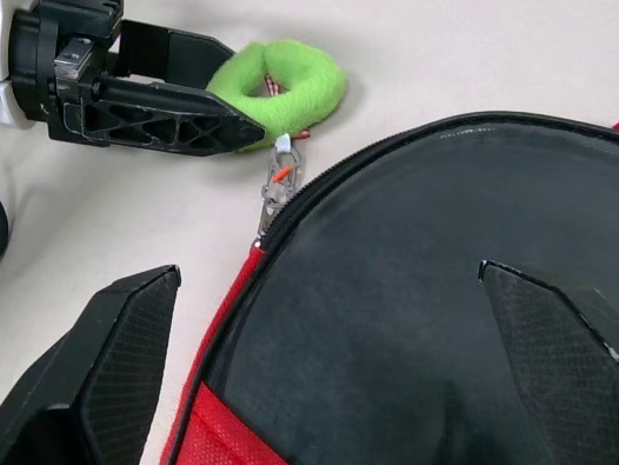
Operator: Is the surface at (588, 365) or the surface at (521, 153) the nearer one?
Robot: The surface at (588, 365)
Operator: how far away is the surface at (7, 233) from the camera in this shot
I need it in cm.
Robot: 23.2 cm
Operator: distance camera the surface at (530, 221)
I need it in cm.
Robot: 17.1 cm
